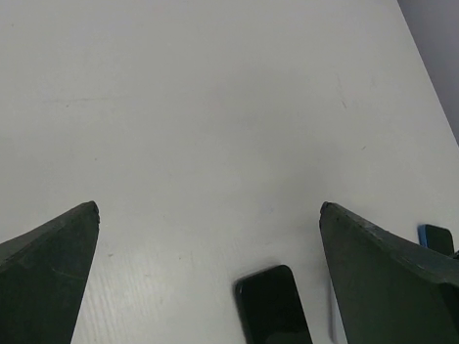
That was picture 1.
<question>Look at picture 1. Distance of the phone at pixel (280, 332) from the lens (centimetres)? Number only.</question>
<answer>37.4</answer>
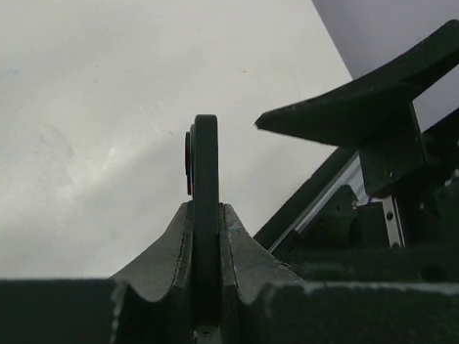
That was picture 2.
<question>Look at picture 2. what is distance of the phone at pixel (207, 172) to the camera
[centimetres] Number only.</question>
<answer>12.4</answer>
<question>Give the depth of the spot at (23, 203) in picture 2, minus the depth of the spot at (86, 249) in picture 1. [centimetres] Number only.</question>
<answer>20.9</answer>
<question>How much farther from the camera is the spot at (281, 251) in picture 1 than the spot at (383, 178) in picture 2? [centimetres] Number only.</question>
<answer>16.6</answer>
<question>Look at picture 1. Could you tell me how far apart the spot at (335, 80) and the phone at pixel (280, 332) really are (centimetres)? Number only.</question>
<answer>35.8</answer>
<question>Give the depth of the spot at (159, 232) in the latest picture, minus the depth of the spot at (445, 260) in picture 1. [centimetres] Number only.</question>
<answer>32.8</answer>
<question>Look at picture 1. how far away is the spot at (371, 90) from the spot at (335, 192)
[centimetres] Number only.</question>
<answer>21.2</answer>
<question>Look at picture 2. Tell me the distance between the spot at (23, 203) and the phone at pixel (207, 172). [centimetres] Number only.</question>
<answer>28.7</answer>
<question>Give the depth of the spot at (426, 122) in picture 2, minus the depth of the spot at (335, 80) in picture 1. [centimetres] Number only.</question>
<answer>13.9</answer>
